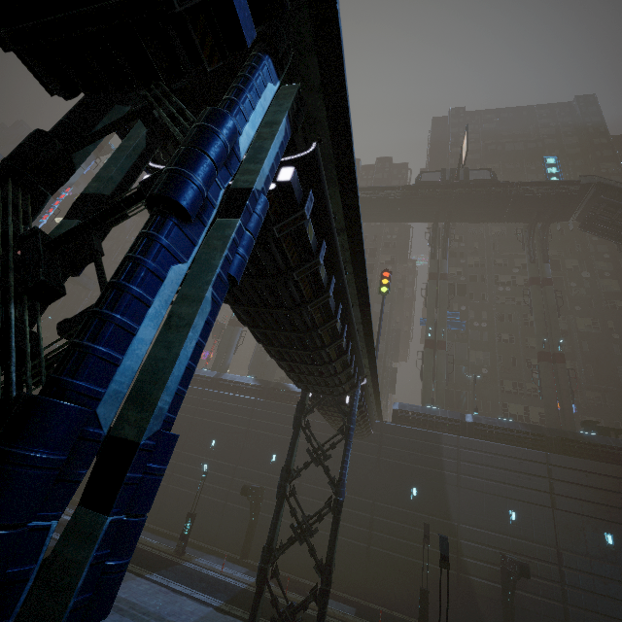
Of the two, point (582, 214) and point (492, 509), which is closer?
point (492, 509)

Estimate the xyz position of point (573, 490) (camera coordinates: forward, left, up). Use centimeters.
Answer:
(2175, -1839, -1254)

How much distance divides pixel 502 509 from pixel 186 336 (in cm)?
2808

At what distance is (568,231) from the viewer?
44.5 metres

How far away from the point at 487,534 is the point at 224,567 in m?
18.2

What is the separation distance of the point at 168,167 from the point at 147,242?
2.58 ft

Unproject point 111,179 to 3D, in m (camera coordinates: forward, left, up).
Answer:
(4.82, 3.10, 2.04)

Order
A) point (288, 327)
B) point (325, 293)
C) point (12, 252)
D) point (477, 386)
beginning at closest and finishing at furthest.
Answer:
point (12, 252) → point (325, 293) → point (288, 327) → point (477, 386)

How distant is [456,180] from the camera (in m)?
36.2

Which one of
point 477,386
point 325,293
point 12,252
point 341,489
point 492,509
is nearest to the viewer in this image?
point 12,252

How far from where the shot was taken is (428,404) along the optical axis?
3062cm

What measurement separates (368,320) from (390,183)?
5338cm

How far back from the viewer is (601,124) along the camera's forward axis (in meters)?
51.3

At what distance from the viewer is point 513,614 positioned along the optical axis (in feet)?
63.1

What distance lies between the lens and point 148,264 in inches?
97.1

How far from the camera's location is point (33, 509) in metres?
1.76

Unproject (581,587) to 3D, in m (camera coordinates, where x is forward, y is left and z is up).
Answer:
(19.38, -16.86, -17.23)

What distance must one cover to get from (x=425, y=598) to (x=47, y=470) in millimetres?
22857

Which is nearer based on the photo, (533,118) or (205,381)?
(205,381)

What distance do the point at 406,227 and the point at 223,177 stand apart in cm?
5247

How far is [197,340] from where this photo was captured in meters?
3.10

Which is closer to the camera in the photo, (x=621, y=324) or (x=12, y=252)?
(x=12, y=252)

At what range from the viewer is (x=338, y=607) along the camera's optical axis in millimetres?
19016
